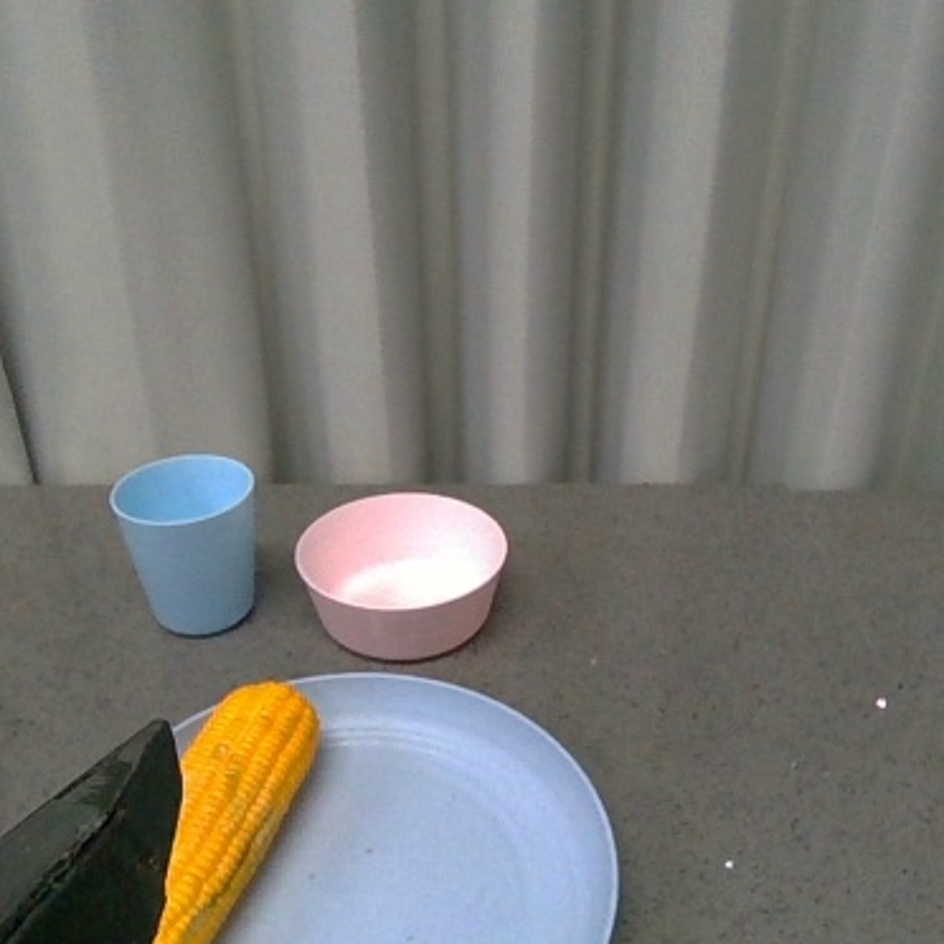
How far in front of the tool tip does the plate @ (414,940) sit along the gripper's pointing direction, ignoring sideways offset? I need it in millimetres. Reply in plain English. 183 millimetres more.
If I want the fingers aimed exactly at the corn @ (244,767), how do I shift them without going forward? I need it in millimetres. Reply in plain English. Roughly 111 millimetres left and 228 millimetres down.
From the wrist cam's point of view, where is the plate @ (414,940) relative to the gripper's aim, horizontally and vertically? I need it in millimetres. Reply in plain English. Approximately 38 millimetres left and 270 millimetres down.
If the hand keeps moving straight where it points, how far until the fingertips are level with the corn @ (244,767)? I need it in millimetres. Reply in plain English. Around 234 millimetres to go.
